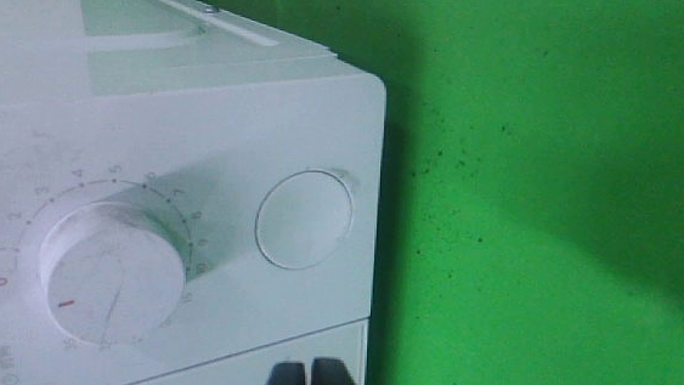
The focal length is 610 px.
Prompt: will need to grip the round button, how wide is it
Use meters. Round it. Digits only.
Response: 0.03

